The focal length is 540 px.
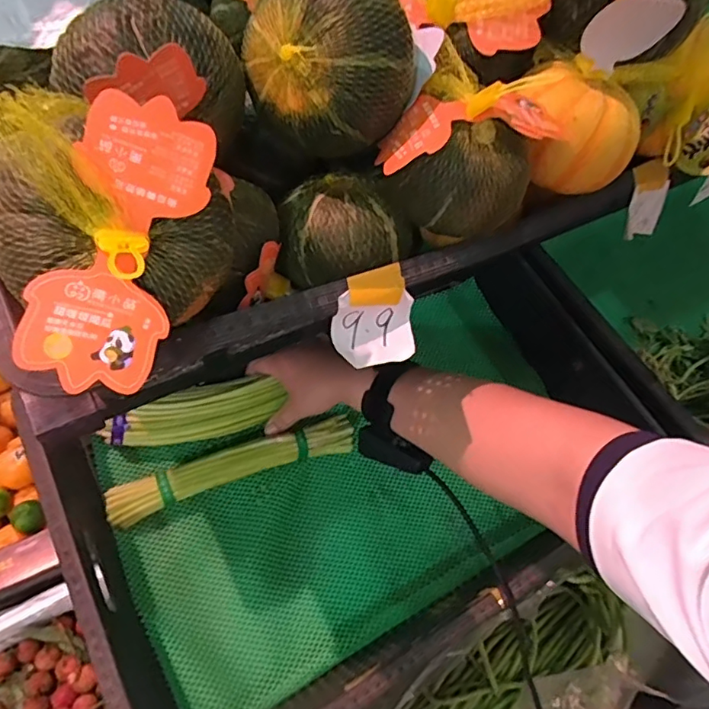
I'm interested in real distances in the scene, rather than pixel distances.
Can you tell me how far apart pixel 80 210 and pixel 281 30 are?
166 mm

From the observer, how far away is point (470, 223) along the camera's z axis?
0.358 meters

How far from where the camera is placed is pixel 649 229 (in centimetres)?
48.4

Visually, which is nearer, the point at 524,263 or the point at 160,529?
the point at 160,529

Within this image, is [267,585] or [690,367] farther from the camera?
[690,367]

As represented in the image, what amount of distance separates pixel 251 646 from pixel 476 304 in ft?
1.651

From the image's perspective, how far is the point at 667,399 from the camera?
629 mm

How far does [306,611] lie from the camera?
52.9 cm

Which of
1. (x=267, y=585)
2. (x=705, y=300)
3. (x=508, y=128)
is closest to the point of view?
(x=508, y=128)

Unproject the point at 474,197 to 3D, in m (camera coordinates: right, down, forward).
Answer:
(0.077, -0.100, 0.345)

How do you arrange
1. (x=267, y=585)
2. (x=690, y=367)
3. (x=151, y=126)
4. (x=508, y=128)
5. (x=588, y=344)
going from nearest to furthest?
(x=151, y=126) → (x=508, y=128) → (x=267, y=585) → (x=588, y=344) → (x=690, y=367)

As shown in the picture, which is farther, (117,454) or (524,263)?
(524,263)

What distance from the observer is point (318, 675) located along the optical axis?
0.488 metres

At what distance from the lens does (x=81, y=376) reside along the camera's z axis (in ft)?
0.770

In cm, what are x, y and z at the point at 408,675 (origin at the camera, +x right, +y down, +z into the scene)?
(4.4, 26.2, 44.1)

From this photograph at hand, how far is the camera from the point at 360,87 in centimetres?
31.0

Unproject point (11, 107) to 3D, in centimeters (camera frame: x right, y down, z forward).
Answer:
(-13.6, -9.8, 21.3)

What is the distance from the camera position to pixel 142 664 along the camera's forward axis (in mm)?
458

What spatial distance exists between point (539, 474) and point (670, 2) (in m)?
0.310

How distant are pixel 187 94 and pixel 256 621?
1.480ft

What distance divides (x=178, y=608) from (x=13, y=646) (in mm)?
461

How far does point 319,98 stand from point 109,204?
0.144 metres

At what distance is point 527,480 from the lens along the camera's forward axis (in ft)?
1.228
